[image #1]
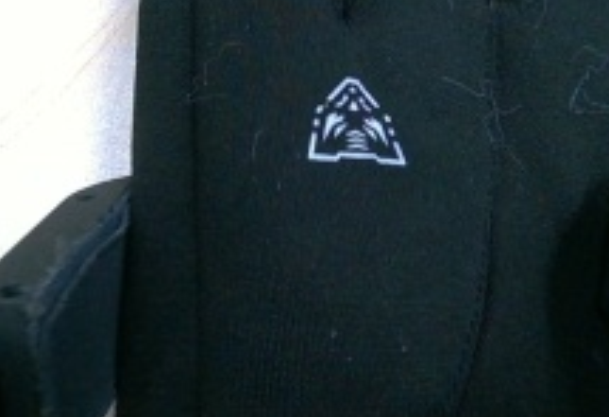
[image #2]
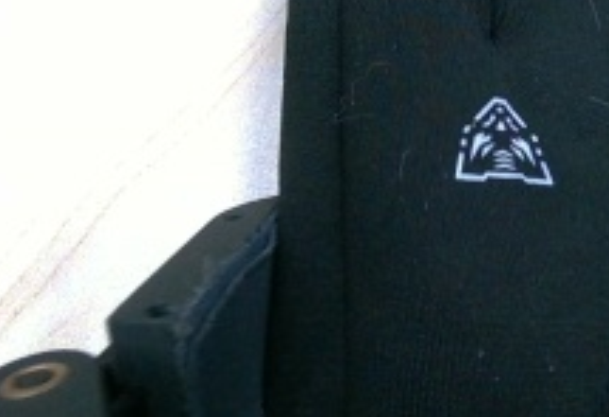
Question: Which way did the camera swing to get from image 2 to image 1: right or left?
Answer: right

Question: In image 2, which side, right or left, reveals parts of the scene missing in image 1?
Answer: left

